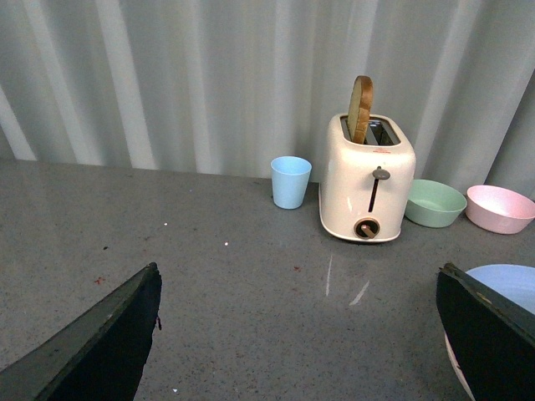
Q1. In the approach direction, what's the distance between the fingertips and the blue plate seen at (510, 289)? Report lengths in m. Reply in plain English.
A1. Depth-wise, along the approach, the blue plate seen at (510, 289) lies in front of the fingers by 0.230 m.

Q2. The blue plate seen at (510, 289) — how much sideways and how much up or down to line up? Report lengths in m. Reply in plain English.
A2. To center the blue plate seen at (510, 289) on the tool axis, the gripper moves 0.298 m to the right and 0.231 m down.

